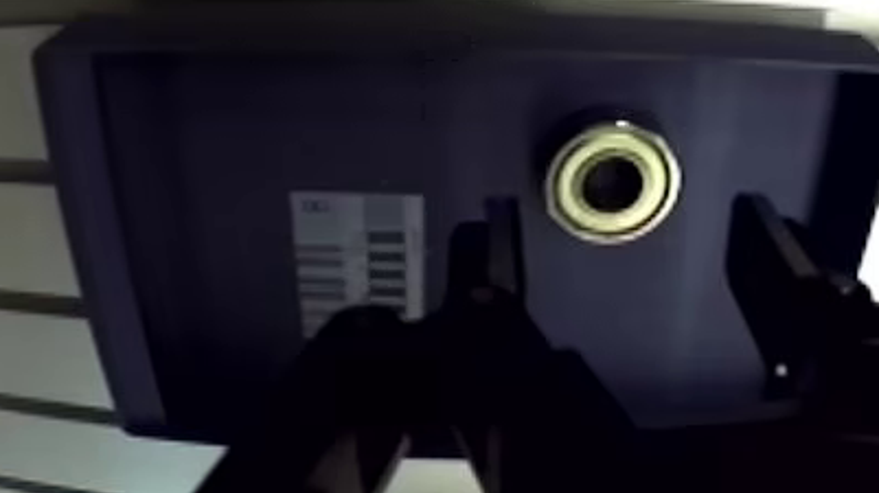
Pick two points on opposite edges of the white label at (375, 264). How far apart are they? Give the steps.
True size: about 3.5 cm
Edges: (297, 264), (421, 264)
Apparent size = 421 - 297 = 124 px
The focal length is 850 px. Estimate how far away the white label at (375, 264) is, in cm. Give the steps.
Distance from the camera = focal length * true size / apparent size = 850 * 3.5 / 124 = 24.0 cm
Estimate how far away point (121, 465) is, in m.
0.28
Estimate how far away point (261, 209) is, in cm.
22.5
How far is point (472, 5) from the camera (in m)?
0.21
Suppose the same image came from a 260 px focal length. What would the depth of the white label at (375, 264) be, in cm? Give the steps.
Distance from the camera = focal length * true size / apparent size = 260 * 3.5 / 124 = 7.3 cm
